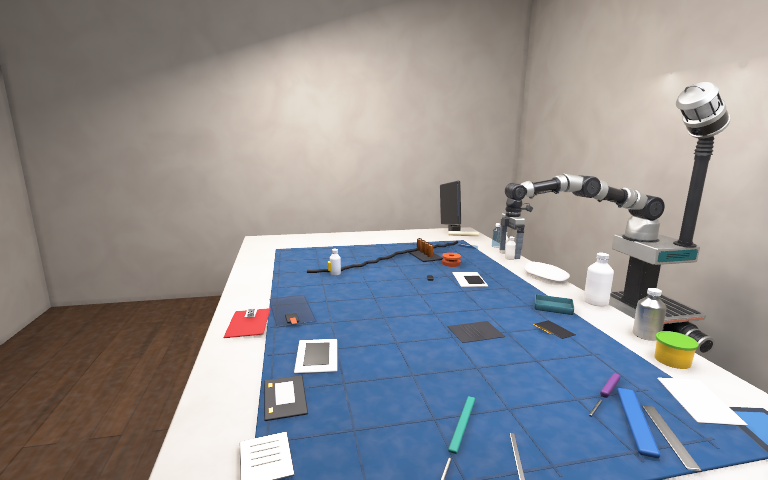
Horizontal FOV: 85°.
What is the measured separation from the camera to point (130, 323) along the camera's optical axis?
321.2cm

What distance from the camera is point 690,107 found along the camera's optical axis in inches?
67.44

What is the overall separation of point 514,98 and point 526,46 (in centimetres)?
44.8

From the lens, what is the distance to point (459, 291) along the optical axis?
193.1cm

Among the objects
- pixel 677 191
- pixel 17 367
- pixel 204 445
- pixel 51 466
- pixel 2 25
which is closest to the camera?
pixel 204 445

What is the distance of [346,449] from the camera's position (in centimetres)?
98.1

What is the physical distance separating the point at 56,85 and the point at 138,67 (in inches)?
23.03

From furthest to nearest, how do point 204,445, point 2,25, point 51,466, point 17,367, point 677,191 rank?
point 2,25 > point 17,367 > point 677,191 > point 51,466 > point 204,445

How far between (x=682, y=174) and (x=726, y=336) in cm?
87.8

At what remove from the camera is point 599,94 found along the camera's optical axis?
293.6cm

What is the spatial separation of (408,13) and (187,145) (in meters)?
2.100

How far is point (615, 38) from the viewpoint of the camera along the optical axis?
2771 millimetres

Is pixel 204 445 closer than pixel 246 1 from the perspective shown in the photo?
Yes

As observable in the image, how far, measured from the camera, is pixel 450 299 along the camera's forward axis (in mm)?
1844

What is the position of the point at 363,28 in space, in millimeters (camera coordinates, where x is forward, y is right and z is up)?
(3447, -167, 1724)

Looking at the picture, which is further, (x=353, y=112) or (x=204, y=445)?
(x=353, y=112)

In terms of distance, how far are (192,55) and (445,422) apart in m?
3.293

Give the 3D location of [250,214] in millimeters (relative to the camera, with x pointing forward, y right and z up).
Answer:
(3635, -1148, 219)

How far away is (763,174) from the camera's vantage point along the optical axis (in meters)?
1.939

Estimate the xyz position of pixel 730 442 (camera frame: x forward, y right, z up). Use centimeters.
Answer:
(101.8, 83.4, -48.7)

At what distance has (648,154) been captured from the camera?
8.388 feet

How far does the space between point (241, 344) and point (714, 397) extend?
1.443 m

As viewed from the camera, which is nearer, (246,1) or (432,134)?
(246,1)
